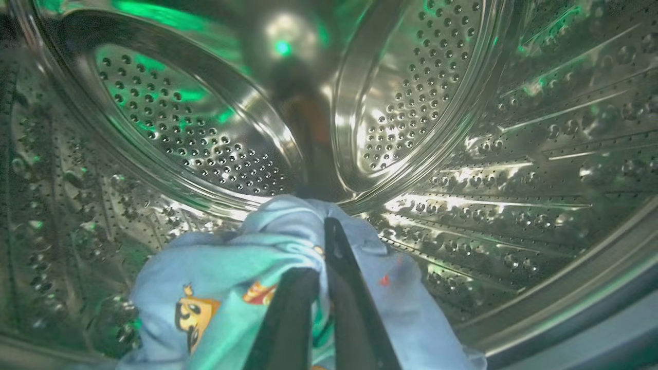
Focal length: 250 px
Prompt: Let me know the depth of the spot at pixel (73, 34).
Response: approximately 22.1 cm

